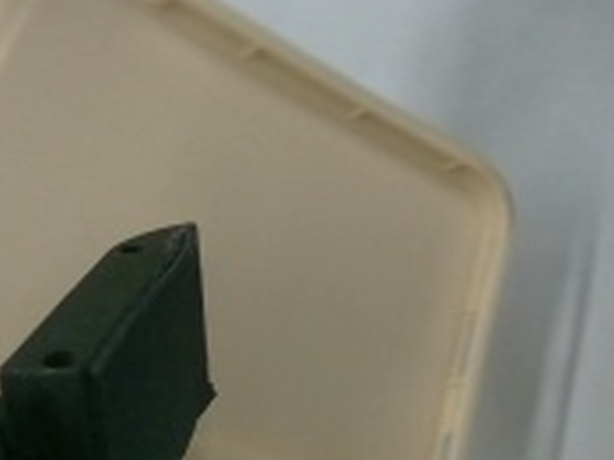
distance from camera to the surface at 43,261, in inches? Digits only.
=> 5.8
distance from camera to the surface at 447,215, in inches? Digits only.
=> 7.3
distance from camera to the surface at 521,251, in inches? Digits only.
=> 8.3
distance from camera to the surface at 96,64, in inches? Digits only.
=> 6.2
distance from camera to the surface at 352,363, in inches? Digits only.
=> 6.6
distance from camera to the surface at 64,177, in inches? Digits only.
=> 6.0
